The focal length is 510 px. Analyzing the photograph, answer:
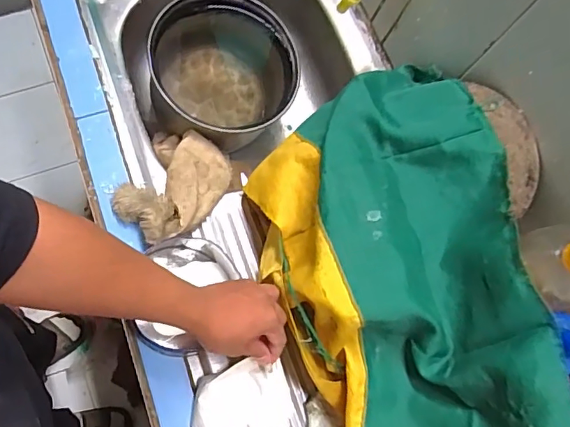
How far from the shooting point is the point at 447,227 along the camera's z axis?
64.0 cm

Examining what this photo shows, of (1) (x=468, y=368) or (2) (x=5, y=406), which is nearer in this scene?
(2) (x=5, y=406)

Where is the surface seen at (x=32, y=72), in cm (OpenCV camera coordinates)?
(-84.7, -48.0, 158.0)

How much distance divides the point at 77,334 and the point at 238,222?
87.4 centimetres

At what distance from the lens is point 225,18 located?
84.7 centimetres

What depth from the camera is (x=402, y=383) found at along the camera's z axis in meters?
0.62

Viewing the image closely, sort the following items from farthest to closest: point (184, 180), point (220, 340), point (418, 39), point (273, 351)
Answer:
point (418, 39) > point (184, 180) > point (273, 351) > point (220, 340)

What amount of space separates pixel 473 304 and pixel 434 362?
0.08 metres

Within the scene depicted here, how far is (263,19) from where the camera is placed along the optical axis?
84.5 centimetres

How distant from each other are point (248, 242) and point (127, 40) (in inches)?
16.52

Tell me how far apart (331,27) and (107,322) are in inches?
38.71

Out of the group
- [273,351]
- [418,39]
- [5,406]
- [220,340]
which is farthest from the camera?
[418,39]

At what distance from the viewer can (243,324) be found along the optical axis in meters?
0.55

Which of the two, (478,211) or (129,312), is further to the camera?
(478,211)

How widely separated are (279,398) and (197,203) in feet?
0.93

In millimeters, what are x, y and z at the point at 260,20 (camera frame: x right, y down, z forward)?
(-47, -312, 846)

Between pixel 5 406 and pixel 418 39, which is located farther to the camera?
pixel 418 39

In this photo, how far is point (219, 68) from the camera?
0.90m

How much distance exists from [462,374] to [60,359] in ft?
3.71

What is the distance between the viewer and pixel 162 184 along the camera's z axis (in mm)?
751

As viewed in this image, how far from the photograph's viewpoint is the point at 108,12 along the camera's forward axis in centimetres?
81.0

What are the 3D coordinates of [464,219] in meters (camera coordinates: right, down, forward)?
(0.194, 0.008, 0.637)

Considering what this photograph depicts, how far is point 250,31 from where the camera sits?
2.817ft
